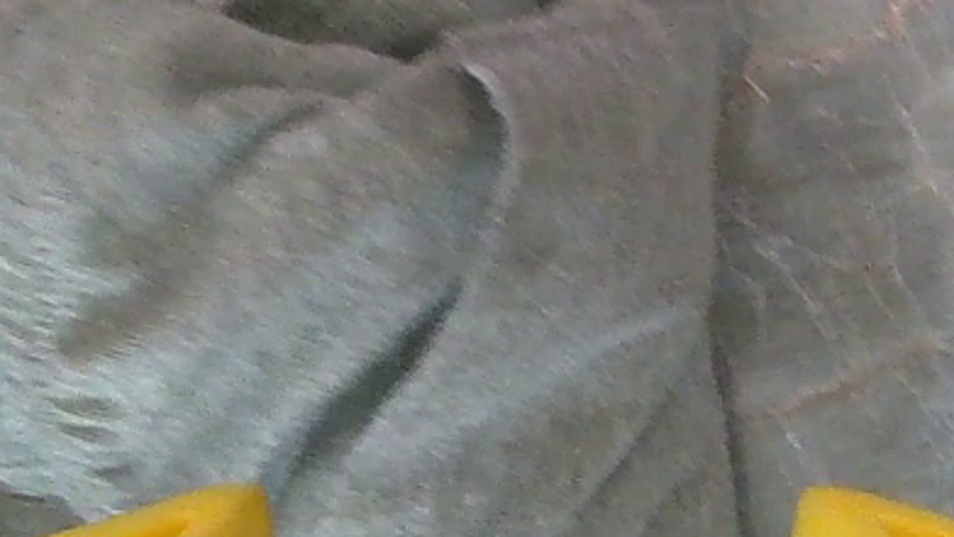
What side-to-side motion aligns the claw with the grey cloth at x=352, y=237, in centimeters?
2.5 cm left.

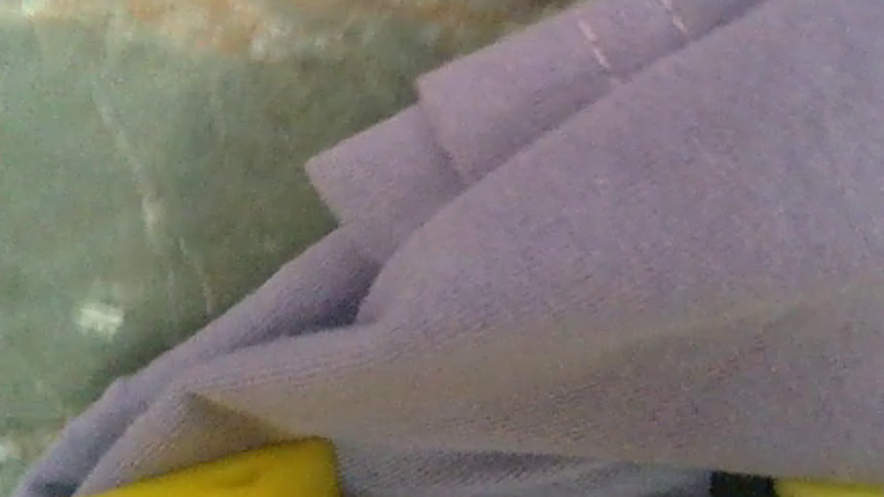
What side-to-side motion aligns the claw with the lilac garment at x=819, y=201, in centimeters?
2.5 cm right.

